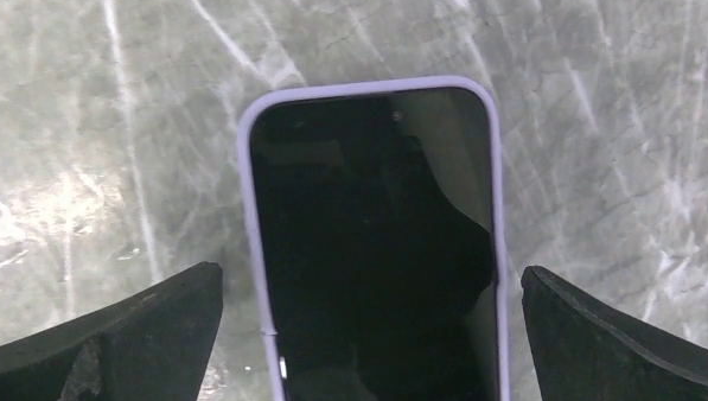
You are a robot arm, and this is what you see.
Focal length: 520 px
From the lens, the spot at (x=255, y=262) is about 15.8 centimeters away.
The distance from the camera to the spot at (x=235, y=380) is 16.5 centimeters.
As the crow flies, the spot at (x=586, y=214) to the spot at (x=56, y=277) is 16.8 centimeters.
